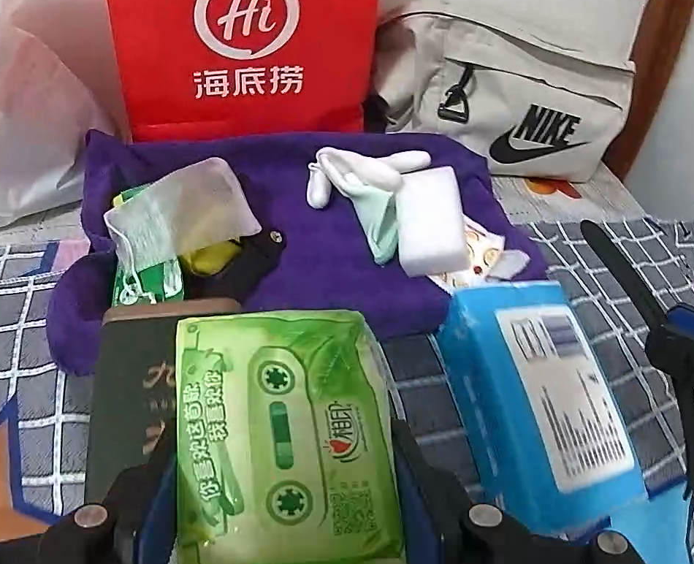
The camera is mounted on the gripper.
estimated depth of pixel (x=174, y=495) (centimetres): 8.7
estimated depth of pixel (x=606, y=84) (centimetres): 45.2
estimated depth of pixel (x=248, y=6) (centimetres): 31.1
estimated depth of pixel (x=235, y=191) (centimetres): 33.1
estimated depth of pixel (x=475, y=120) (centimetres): 43.0
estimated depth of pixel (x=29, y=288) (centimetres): 28.9
